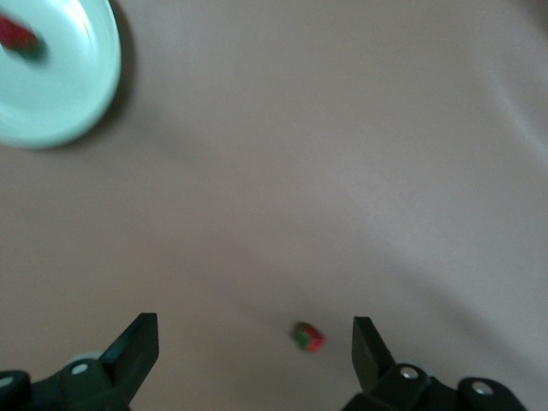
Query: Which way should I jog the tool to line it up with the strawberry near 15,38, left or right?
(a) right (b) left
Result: (b) left
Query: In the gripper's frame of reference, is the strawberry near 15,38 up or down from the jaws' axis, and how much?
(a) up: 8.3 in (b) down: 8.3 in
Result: (a) up: 8.3 in
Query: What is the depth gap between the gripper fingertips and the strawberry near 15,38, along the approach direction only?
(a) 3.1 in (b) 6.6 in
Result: (b) 6.6 in
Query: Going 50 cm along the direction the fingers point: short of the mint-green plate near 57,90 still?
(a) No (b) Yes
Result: (a) No
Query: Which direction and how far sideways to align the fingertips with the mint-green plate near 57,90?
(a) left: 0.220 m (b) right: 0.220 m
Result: (a) left: 0.220 m
